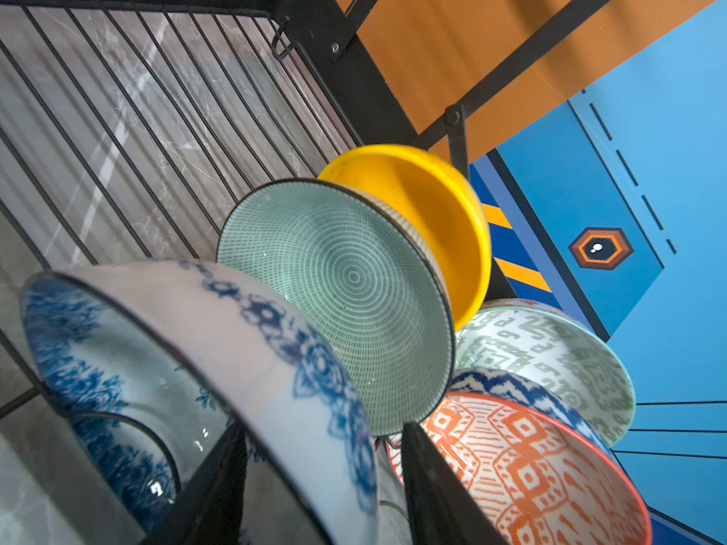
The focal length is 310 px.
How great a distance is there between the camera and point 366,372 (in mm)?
155

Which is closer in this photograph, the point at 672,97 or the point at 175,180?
the point at 175,180

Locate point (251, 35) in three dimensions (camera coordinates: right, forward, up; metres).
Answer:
(-0.095, 0.243, 0.187)

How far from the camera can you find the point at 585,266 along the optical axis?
0.346 metres

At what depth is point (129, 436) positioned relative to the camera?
11.4 centimetres

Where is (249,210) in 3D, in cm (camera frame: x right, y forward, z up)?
(-4.9, 12.4, 2.5)

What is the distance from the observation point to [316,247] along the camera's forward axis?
163 millimetres

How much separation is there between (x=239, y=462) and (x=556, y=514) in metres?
0.200

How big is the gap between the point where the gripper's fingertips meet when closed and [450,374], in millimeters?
47

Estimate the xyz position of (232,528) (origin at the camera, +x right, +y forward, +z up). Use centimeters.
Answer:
(-3.3, 7.5, -6.0)

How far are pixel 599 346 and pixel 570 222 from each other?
0.569ft

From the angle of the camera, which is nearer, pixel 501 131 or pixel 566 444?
pixel 566 444

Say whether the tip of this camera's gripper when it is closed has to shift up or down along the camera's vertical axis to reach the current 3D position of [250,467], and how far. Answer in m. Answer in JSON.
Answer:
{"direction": "down", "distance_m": 0.025}

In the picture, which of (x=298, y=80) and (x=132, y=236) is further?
(x=298, y=80)

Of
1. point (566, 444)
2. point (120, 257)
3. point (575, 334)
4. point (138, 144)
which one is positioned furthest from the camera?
point (575, 334)

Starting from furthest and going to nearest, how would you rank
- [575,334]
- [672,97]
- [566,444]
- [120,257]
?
[672,97]
[575,334]
[566,444]
[120,257]

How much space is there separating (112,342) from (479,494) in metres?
0.229

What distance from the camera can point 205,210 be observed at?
17.4 cm

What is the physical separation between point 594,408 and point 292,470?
0.822ft

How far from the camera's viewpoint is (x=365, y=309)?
16.9 centimetres

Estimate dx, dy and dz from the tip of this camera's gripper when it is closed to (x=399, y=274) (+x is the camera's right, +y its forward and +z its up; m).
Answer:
(0.028, 0.057, 0.047)

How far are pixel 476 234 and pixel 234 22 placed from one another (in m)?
0.254

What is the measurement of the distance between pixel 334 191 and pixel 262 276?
0.074m

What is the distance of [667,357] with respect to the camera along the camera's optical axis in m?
0.354

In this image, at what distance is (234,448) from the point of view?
0.077 m

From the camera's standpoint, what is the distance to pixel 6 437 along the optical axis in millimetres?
100

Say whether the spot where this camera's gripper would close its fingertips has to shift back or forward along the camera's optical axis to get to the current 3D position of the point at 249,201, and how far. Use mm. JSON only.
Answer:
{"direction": "forward", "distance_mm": 24}
